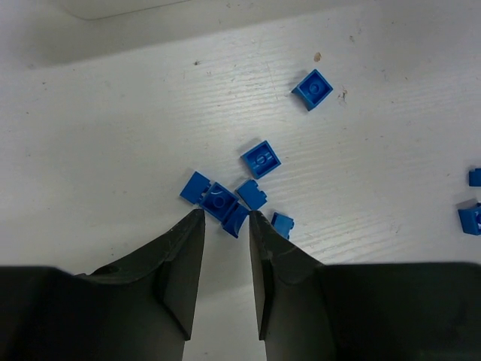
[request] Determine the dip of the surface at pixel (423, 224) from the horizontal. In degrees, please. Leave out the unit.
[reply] 0
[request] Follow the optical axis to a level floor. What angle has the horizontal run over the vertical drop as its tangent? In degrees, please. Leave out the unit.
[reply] 7
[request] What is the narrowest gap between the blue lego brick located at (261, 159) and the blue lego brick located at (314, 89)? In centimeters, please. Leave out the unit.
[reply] 3.1
